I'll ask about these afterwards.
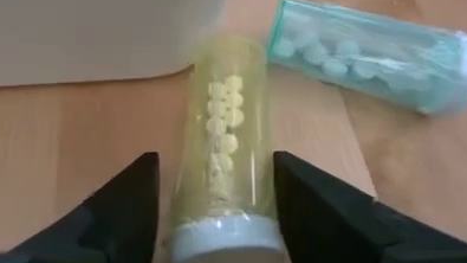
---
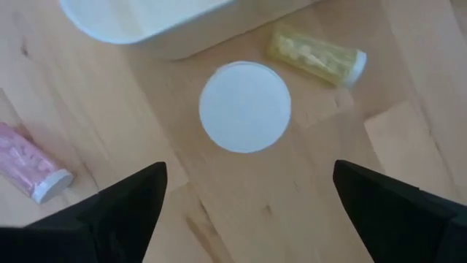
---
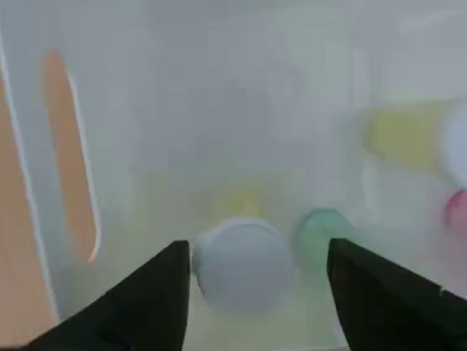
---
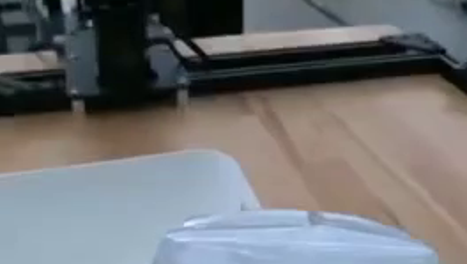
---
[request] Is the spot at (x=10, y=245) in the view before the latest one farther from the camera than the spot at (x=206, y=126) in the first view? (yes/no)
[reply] Yes
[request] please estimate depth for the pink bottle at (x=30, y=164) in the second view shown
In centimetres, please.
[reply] 16.6 cm
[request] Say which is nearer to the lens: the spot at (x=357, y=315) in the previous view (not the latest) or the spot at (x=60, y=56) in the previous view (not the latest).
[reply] The spot at (x=357, y=315) in the previous view (not the latest)
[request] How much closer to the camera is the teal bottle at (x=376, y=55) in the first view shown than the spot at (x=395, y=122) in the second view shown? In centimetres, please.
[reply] 5.9 cm
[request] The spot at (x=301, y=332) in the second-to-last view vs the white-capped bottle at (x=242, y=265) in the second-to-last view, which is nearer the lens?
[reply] The white-capped bottle at (x=242, y=265) in the second-to-last view
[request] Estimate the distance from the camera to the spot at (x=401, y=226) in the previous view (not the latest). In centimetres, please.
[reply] 17.2 cm
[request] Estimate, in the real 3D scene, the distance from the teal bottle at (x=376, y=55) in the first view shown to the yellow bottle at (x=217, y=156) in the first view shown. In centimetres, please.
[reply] 6.4 cm
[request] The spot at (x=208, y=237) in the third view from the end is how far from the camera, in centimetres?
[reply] 19.2 cm
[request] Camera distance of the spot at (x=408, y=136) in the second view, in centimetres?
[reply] 18.6 cm
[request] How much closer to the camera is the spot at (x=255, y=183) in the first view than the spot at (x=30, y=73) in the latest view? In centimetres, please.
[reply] 55.2 cm
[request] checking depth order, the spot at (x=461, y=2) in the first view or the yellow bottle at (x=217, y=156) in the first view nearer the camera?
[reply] The yellow bottle at (x=217, y=156) in the first view
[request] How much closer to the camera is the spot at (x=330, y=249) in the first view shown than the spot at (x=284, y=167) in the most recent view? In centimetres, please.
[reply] 41.7 cm
